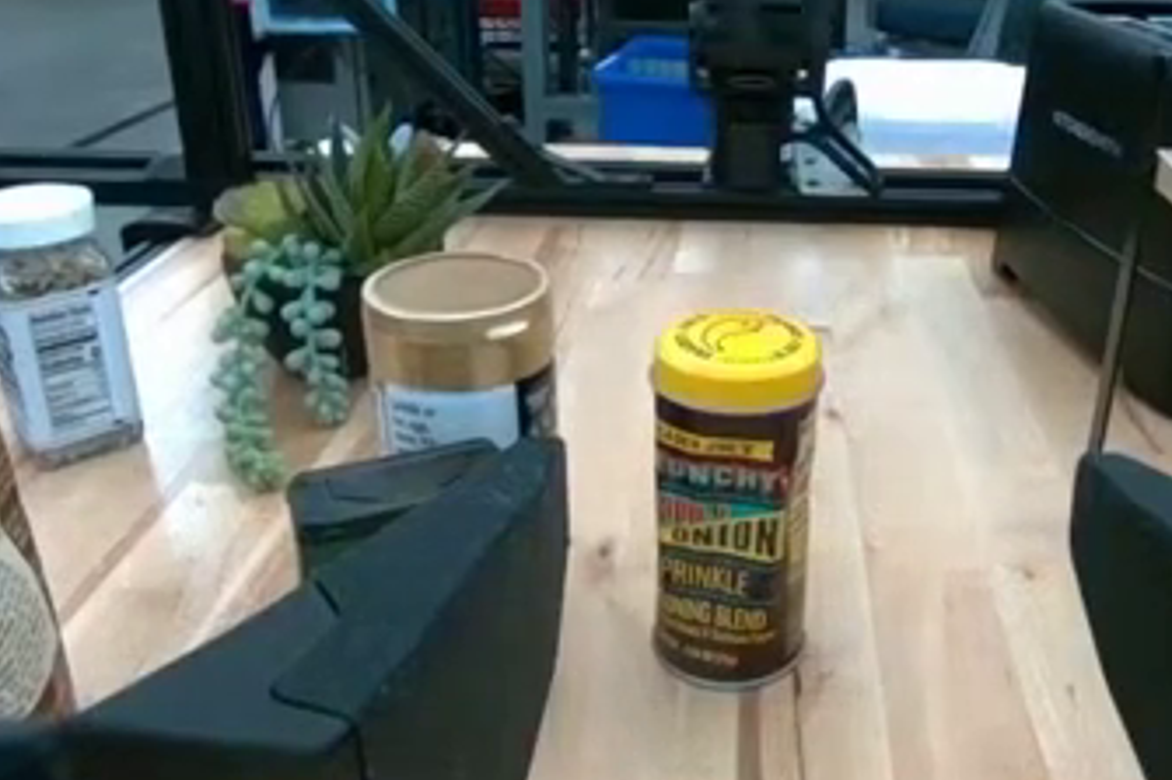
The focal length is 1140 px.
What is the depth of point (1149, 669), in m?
0.09
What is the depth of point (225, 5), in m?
0.73
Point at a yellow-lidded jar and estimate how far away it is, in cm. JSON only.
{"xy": [736, 498], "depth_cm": 32.4}
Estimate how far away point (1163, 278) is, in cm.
50.5
